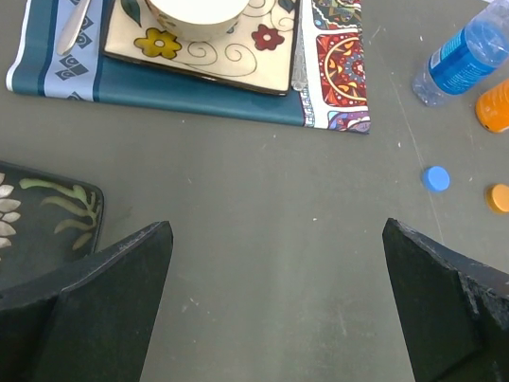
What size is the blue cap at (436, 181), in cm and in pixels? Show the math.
Real size ≈ 3.3 cm
Opposite edges: (436, 166), (436, 191)
Apparent size = 191 − 166 = 25 px
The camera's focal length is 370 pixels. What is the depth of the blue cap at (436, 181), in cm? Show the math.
Depth = focal length × real size ÷ apparent size = 370 × 3.3 ÷ 25 = 48.8 cm
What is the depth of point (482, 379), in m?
0.077
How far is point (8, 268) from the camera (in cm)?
31.7
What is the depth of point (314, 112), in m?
0.446
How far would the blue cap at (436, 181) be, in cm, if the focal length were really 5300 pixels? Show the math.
Depth = focal length × real size ÷ apparent size = 5300 × 3.3 ÷ 25 = 699.6 cm
